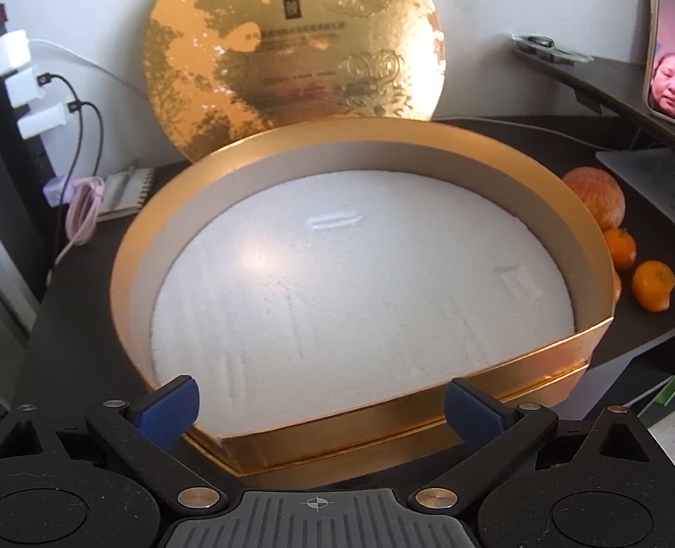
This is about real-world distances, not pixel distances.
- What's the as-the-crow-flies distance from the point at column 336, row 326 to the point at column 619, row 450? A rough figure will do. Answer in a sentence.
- The 3D distance between the point at column 336, row 326 and the point at column 619, row 450 comes to 23 cm.
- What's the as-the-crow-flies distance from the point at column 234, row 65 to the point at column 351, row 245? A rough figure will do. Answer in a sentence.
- The 3D distance between the point at column 234, row 65 and the point at column 351, row 245 comes to 25 cm.
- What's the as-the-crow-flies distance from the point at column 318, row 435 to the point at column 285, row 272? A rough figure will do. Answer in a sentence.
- The 3D distance between the point at column 318, row 435 and the point at column 285, row 272 comes to 18 cm.
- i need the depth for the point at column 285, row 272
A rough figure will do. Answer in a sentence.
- The scene depth at the point at column 285, row 272 is 34 cm.
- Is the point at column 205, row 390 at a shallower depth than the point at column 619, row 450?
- No
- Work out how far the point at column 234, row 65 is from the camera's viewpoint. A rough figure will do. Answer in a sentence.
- In camera coordinates, the point at column 234, row 65 has a depth of 40 cm.
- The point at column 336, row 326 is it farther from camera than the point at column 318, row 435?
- Yes
